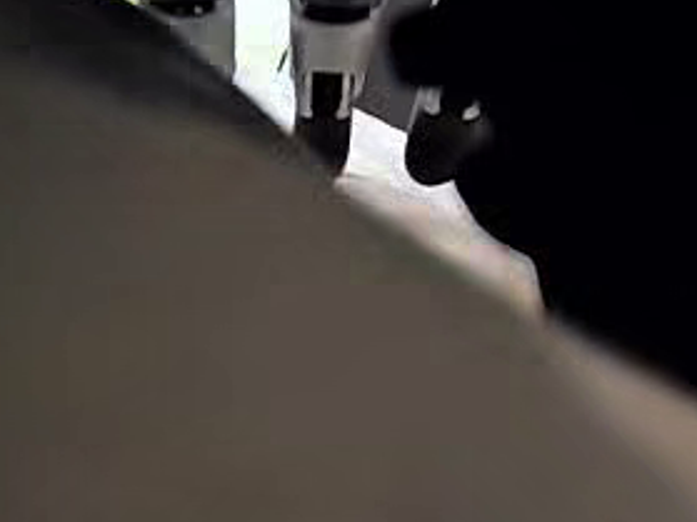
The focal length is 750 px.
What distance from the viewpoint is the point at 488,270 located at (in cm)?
8.6

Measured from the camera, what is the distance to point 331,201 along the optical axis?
53 millimetres

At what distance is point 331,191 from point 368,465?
2.3cm

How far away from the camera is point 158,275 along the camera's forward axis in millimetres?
43

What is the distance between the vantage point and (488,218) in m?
0.068

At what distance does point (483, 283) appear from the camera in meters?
0.055

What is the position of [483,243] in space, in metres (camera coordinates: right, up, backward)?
(0.013, 0.002, -0.077)

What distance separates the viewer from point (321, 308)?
4.6 centimetres

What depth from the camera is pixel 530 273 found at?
0.255ft

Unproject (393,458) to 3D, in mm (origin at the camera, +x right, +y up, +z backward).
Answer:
(2, -11, -41)

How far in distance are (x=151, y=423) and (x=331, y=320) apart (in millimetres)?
13

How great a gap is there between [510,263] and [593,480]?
3.8 centimetres

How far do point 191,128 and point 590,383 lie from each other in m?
0.032

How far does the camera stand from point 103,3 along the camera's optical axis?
65 mm

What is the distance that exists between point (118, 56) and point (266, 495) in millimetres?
36

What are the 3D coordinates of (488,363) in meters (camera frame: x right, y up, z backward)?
(0.008, -0.006, -0.046)

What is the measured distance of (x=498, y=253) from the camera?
0.081m
